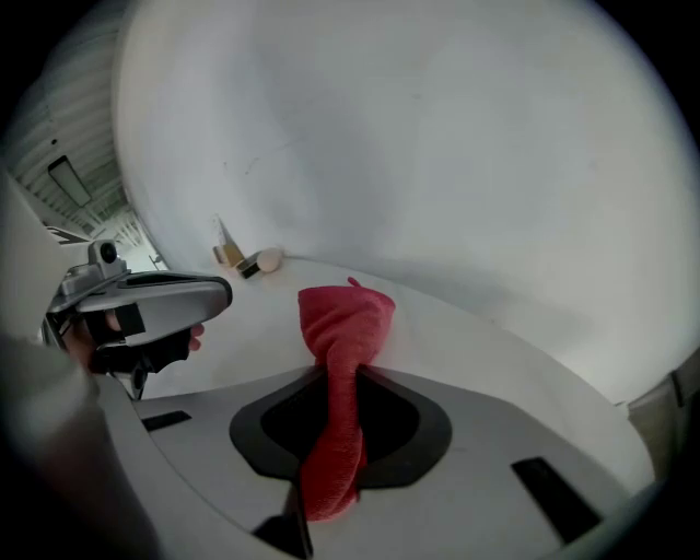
The distance between the lens and point (411,280) is 229mm.
Weighing point (273,219) against point (272,142) for camera distance, the nearer is point (272,142).
The camera sees point (317,196) at a depth of 207mm.
Comparing point (310,373) and point (498,235), the smaller distance from the camera belongs to point (310,373).
The distance between the camera and point (266,234) comes out to 309mm.
